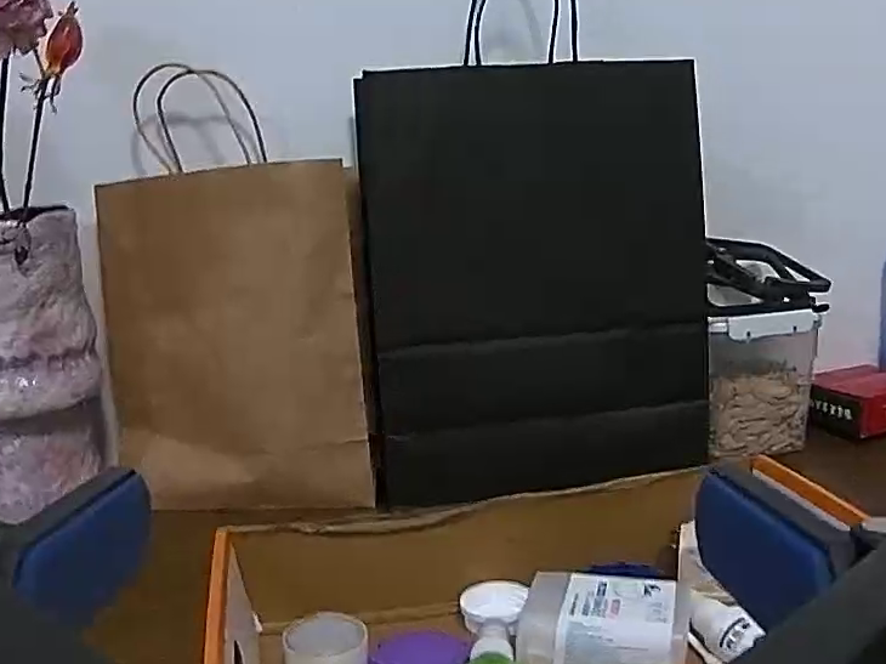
### After exchanging the two side halves of this picture, would the left half contain the brown paper bag at column 236, row 329?
1: no
2: yes
1

### If you were moving the brown paper bag at column 236, row 329 instead, would you move it left or right, as the camera sees it, to put it dead centre?
1: right
2: left
1

